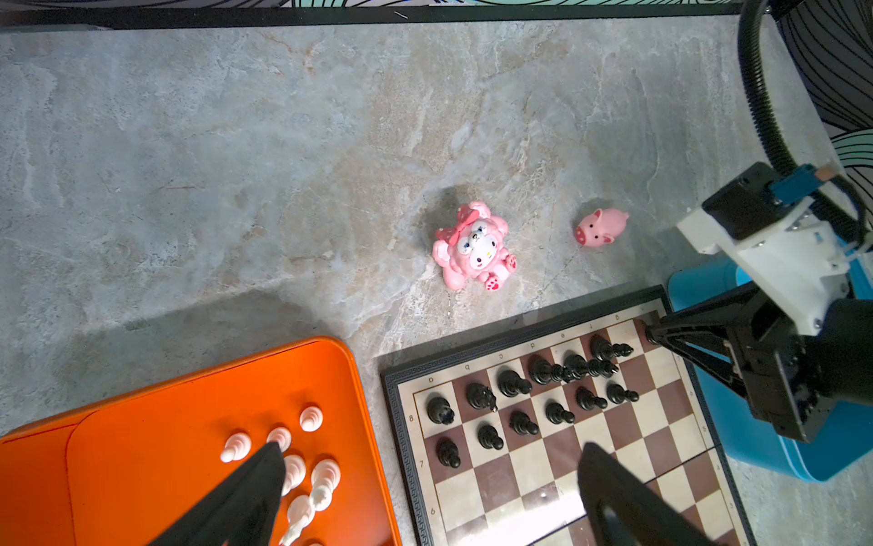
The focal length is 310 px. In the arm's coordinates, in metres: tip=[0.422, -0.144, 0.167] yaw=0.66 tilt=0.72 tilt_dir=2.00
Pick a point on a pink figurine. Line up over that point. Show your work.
Pink figurine: at (471, 253)
Going straight down, the gripper lands at: (390, 400)
Error right in the picture ≈ 0.059 m
Error up in the picture ≈ 0.102 m
Picture right, in the arm's axes = (cos(yaw), sin(yaw)) = (cos(0.66), sin(0.66)) = (0.790, 0.613)
Picture up, in the arm's axes = (-sin(yaw), cos(yaw)) = (-0.613, 0.790)
Move = error right · picture right + error up · picture up = 0.059 · (0.790, 0.613) + 0.102 · (-0.613, 0.790) = (-0.016, 0.117) m
Goal = tip + move = (0.422, -0.144) + (-0.016, 0.117) = (0.406, -0.027) m
Length of the move = √((-0.016)² + 0.117²) = 0.118 m
Lined up already (within 0.02 m)? 0.118 ≥ 0.02, so no
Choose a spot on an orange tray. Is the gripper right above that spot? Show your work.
Orange tray: at (104, 471)
Going straight down, the gripper lands at: (390, 400)
Error right in the picture ≈ -0.179 m
Error up in the picture ≈ -0.037 m
Picture right, in the arm's axes = (cos(yaw), sin(yaw)) = (cos(0.66), sin(0.66)) = (0.790, 0.613)
Picture up, in the arm's axes = (-sin(yaw), cos(yaw)) = (-0.613, 0.790)
Move = error right · picture right + error up · picture up = -0.179 · (0.790, 0.613) + (-0.037) · (-0.613, 0.790) = (-0.119, -0.139) m
Goal = tip + move = (0.422, -0.144) + (-0.119, -0.139) = (0.303, -0.283) m
Length of the move = √((-0.119)² + (-0.139)²) = 0.183 m
Lined up (within 0.02 m)? 0.183 ≥ 0.02, so no
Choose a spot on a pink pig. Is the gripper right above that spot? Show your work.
Pink pig: at (601, 226)
Going straight down, the gripper lands at: (390, 400)
Error right in the picture ≈ 0.195 m
Error up in the picture ≈ 0.141 m
Picture right, in the arm's axes = (cos(yaw), sin(yaw)) = (cos(0.66), sin(0.66)) = (0.790, 0.613)
Picture up, in the arm's axes = (-sin(yaw), cos(yaw)) = (-0.613, 0.790)
Move = error right · picture right + error up · picture up = 0.195 · (0.790, 0.613) + 0.141 · (-0.613, 0.790) = (0.068, 0.231) m
Goal = tip + move = (0.422, -0.144) + (0.068, 0.231) = (0.490, 0.087) m
Length of the move = √(0.068² + 0.231²) = 0.241 m
Lined up (within 0.02 m)? 0.241 ≥ 0.02, so no
